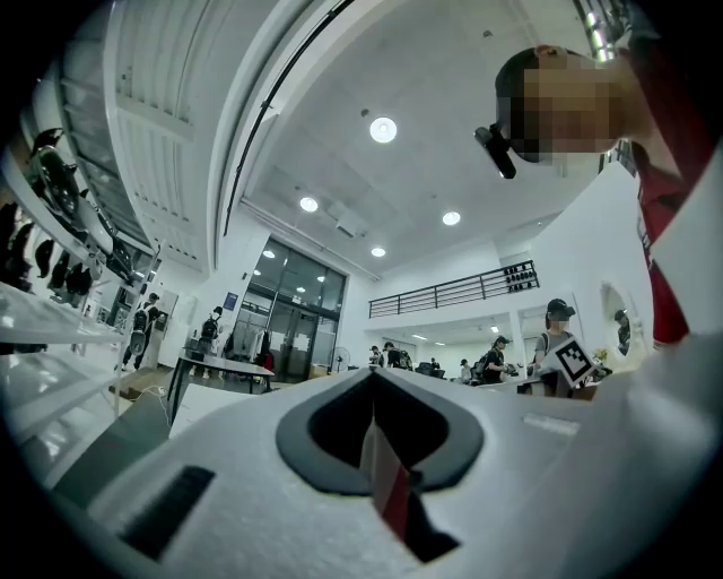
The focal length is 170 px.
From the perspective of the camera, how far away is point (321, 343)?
233.36 inches

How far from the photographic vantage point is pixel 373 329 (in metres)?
6.786

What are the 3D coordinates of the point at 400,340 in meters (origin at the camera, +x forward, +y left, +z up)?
(7.934, -1.594, -2.640)

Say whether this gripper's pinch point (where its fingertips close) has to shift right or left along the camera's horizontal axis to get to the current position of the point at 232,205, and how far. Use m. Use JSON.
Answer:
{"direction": "left", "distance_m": 3.129}

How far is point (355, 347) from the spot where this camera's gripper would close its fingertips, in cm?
685.7

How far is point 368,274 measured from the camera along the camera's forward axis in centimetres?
763.1

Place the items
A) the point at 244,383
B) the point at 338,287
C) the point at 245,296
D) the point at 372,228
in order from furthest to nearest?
the point at 338,287, the point at 372,228, the point at 245,296, the point at 244,383

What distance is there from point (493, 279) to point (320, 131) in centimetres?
622.9

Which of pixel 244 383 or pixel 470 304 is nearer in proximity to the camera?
pixel 244 383

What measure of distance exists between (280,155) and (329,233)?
3194mm

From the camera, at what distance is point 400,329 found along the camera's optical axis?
20.454ft

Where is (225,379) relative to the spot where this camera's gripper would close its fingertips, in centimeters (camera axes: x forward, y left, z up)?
(297.5, 340.0, -217.6)

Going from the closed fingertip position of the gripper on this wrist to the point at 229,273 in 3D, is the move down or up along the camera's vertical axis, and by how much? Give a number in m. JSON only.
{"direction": "up", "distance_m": 0.420}

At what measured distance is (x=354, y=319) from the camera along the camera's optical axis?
685.5cm

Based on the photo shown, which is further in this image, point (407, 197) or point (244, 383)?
point (407, 197)

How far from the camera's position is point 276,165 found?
412.7 centimetres

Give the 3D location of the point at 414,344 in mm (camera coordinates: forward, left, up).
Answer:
(8419, -2412, -3010)

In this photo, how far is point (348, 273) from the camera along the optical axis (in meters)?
7.249

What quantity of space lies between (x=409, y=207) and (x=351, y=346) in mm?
5427

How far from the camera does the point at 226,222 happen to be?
11.567 ft

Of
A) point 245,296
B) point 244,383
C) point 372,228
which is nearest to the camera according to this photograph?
point 244,383

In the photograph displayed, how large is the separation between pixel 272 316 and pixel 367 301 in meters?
4.062

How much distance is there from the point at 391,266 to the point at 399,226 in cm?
228.6

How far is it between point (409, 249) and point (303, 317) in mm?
4827

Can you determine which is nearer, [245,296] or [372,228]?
[245,296]

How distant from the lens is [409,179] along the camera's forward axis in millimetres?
4336

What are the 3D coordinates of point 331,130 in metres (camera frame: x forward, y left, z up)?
(3.305, 0.885, 3.845)
